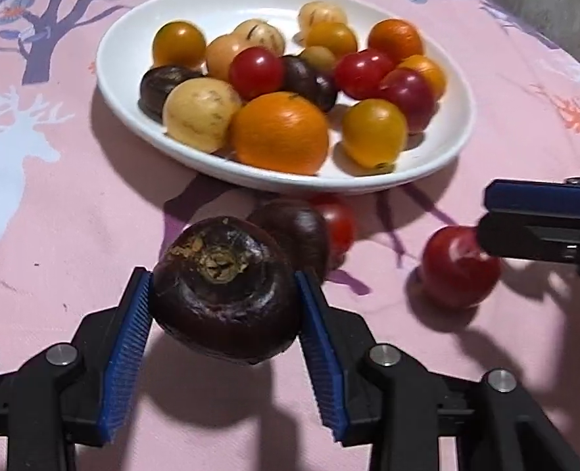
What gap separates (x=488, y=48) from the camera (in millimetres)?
380

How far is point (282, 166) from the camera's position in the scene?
181 mm

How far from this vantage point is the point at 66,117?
0.736 feet

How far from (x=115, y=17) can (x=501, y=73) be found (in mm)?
385

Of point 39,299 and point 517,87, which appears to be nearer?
point 39,299

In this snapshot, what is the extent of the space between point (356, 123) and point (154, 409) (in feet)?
0.54

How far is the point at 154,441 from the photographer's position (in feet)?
0.42

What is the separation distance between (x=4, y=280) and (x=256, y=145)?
0.13 metres

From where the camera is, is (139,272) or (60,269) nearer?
(139,272)

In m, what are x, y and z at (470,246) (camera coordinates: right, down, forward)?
(0.077, 0.007, 0.160)

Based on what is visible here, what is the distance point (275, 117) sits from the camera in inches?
6.97

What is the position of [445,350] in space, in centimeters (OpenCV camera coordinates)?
(7.1, 5.3, 17.0)

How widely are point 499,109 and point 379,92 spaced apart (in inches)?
5.95

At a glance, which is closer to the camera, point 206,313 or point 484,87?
point 206,313

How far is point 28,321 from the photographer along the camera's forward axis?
14.2cm

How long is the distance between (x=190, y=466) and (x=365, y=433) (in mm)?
85

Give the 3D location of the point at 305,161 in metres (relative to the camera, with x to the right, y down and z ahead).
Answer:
(0.007, -0.034, 0.184)

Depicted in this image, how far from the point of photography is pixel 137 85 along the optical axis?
0.23 meters

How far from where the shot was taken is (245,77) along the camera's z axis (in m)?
0.19

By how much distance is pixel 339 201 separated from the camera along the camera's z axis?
0.602 ft

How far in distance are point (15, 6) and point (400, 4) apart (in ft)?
1.54

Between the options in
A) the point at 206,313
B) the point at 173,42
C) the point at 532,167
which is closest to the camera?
the point at 206,313

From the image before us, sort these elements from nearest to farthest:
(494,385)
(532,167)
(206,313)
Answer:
1. (494,385)
2. (206,313)
3. (532,167)
